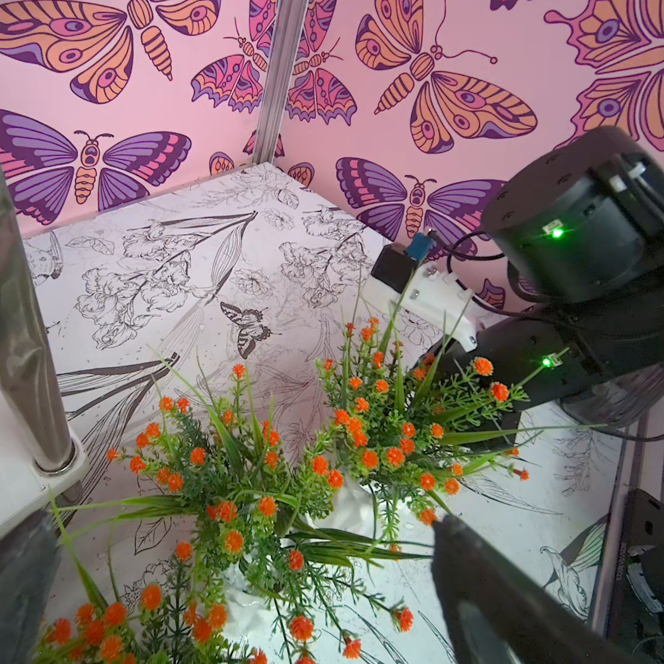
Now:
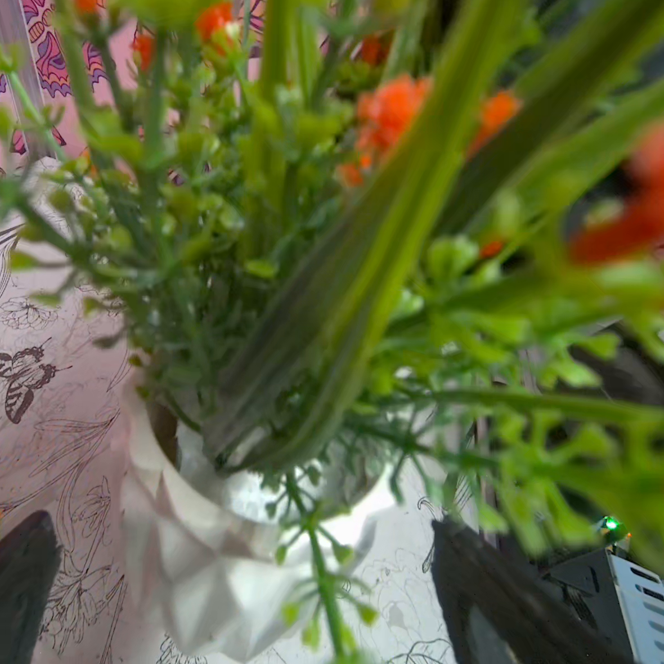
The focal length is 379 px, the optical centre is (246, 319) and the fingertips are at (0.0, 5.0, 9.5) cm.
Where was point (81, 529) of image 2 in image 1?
[284, 445]
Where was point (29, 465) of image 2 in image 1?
[252, 389]
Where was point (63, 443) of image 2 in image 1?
[274, 385]
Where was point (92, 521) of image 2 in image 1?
[291, 444]
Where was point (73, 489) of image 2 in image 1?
[280, 418]
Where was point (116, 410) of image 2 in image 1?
[310, 378]
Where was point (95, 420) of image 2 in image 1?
[296, 378]
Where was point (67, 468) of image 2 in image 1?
[276, 402]
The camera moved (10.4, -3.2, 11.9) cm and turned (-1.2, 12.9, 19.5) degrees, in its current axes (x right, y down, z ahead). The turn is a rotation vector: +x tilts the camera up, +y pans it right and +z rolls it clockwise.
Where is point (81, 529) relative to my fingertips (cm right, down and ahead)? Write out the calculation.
In image 1: (284, 445)
Lens distortion: small
With the camera's turn undone = (284, 445) rotated by (1.2, -12.9, -19.5) degrees = (238, 430)
Shift in x = 238 - 81 = 157 px
Pixels from centre = 238 - 246 = -8 px
Depth = (focal length * move right - pixels from centre * move ahead) / shift = (379 * 10.4 - (-8) * 11.9) / 157 = (3941.6 - (-95.2)) / 157 = 4036.8 / 157 = 25.7 cm
Right of the camera ≈ -11.1 cm
Down from the camera ≈ 13.3 cm
Offset = (right, down, depth) - fingertips = (-11.1, 13.3, 25.7) - (0.0, 5.0, 9.5) = (-11.1, 8.3, 16.2) cm
Between the fingers? no
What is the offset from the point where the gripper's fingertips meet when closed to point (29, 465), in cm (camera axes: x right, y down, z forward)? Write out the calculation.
In image 1: (252, 389)
Lens distortion: small
With the camera's turn undone = (252, 389) rotated by (1.2, -12.9, -19.5) degrees = (190, 390)
Shift in x = 190 - 29 = 161 px
Pixels from centre = 190 - 246 = -56 px
Depth = (focal length * move right - pixels from centre * move ahead) / shift = (379 * 10.4 - (-56) * 11.9) / 161 = (3941.6 - (-666.4)) / 161 = 4608 / 161 = 28.6 cm
Right of the camera ≈ -16.3 cm
Down from the camera ≈ 10.3 cm
Offset = (right, down, depth) - fingertips = (-16.3, 10.3, 28.6) - (0.0, 5.0, 9.5) = (-16.3, 5.3, 19.1) cm
Between the fingers? no
